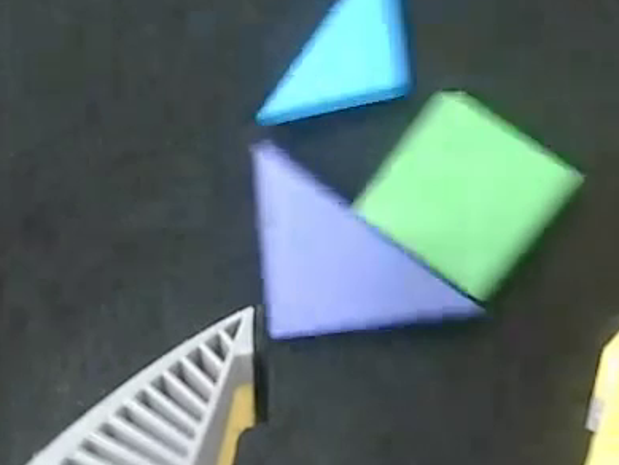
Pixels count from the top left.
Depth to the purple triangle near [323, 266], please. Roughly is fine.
16cm

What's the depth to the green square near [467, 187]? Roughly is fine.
16cm

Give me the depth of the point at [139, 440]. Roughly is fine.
9cm

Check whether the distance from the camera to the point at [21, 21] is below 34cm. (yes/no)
yes

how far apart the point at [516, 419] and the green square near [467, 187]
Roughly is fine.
5cm

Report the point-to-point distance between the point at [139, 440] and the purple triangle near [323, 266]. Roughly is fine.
8cm

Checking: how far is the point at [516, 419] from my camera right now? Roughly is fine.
16cm

